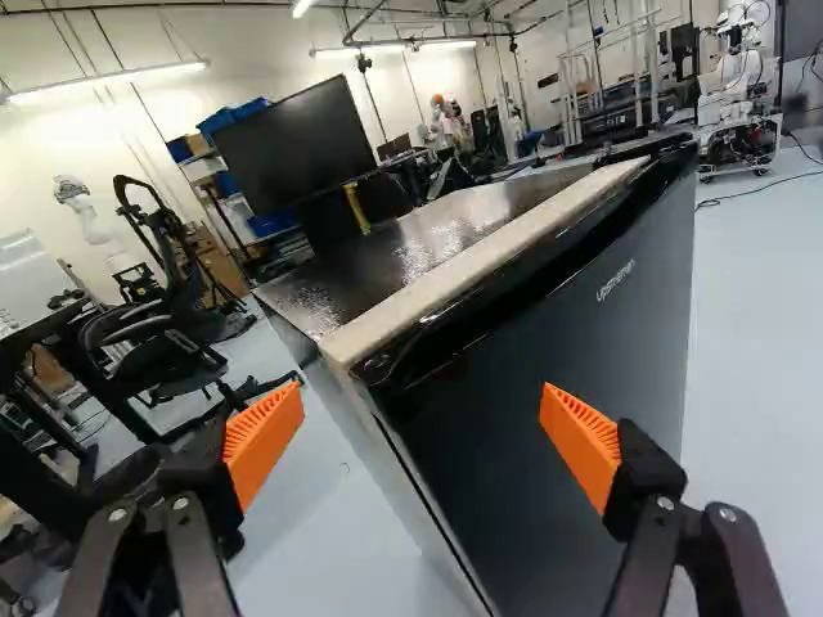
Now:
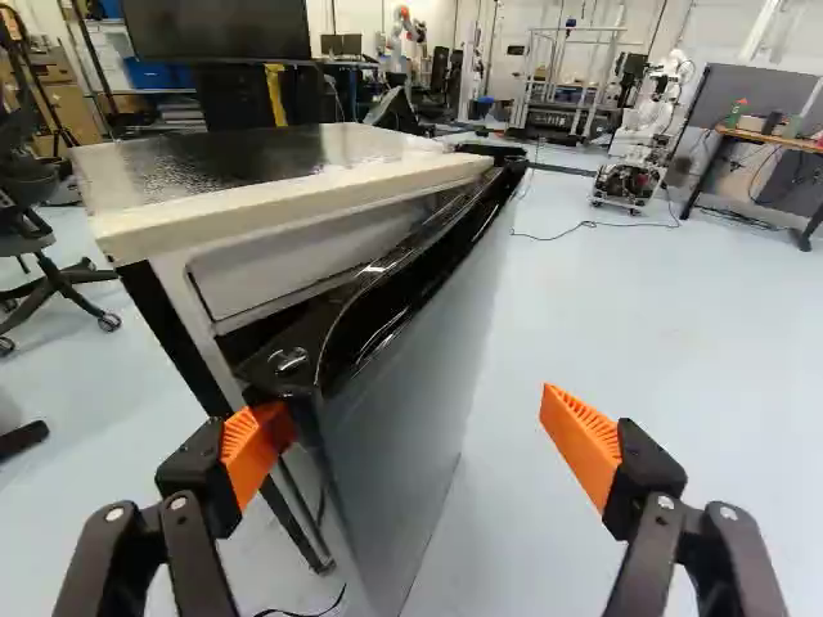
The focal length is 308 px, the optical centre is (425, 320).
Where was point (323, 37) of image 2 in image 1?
[379, 149]
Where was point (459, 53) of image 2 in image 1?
[493, 108]
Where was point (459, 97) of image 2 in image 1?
[505, 143]
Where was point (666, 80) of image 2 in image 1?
[739, 29]
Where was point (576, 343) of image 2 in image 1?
[772, 345]
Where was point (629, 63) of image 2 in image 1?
[675, 37]
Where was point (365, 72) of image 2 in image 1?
[418, 160]
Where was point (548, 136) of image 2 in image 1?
[611, 139]
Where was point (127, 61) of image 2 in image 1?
[249, 220]
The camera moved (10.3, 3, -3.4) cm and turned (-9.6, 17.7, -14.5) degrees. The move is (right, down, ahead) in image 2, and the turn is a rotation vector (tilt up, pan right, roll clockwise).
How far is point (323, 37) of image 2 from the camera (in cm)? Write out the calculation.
Same point in image 1: (379, 149)
Lens distortion: small
Corrected for the turn = (379, 149) rotated by (9.6, -17.7, 14.5) degrees = (325, 34)
Parallax in y = 34 - 37 = -3 px, too small to triangulate
Depth by eye ≈ 529.3 cm
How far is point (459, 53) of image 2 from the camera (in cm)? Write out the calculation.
Same point in image 1: (493, 108)
Lens distortion: small
Corrected for the turn = (493, 108) rotated by (9.6, -17.7, 14.5) degrees = (462, 50)
Parallax in x = 462 - 459 = 3 px, too small to triangulate
Depth by eye ≈ 787.9 cm
